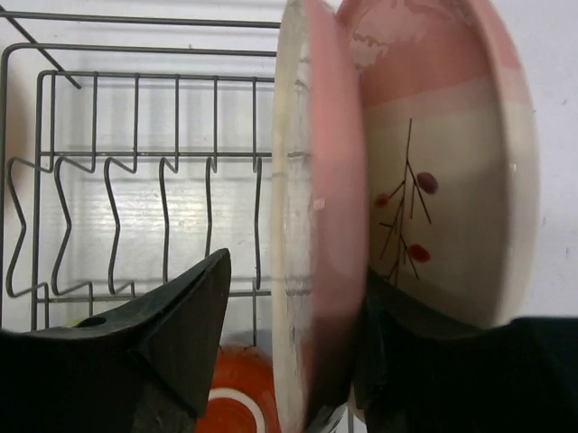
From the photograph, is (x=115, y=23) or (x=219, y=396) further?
(x=115, y=23)

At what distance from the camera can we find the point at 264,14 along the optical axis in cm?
30.4

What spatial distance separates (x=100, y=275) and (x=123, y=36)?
19.8 cm

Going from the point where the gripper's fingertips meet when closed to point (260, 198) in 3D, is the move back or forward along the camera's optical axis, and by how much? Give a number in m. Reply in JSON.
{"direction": "forward", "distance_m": 0.147}

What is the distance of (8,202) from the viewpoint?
0.279 metres

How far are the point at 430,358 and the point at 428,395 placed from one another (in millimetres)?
13

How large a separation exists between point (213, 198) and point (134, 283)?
0.093m

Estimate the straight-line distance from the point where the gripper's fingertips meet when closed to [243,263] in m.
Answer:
0.150

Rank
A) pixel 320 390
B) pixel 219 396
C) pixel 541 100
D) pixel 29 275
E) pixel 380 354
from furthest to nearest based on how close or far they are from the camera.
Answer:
pixel 541 100, pixel 29 275, pixel 219 396, pixel 320 390, pixel 380 354

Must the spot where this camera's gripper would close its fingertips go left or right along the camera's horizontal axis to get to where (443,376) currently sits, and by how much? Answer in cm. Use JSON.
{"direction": "right", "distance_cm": 2.7}

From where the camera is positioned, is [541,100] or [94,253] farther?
[541,100]

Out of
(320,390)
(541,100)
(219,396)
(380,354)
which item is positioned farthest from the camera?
(541,100)

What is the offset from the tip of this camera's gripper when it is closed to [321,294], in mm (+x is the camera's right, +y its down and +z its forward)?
(12, 4, -50)

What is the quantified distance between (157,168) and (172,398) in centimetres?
23.5

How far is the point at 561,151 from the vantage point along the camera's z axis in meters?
0.327

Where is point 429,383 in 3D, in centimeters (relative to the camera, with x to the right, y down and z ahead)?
(2.0, 2.6, 5.4)

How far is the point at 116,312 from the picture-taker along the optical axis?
0.276 feet

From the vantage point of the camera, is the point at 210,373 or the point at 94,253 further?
the point at 94,253

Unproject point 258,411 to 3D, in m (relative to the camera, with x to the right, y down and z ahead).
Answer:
(-0.022, 0.118, 0.211)

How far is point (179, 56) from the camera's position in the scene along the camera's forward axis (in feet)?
0.970

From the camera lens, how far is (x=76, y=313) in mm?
280

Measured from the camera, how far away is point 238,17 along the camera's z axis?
0.990ft

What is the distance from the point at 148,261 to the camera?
285 millimetres

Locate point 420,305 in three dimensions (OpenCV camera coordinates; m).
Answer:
(0.031, 0.023, 0.088)

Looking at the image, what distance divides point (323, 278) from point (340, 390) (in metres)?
0.039

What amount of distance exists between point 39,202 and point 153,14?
179mm

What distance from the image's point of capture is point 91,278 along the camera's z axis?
282 millimetres
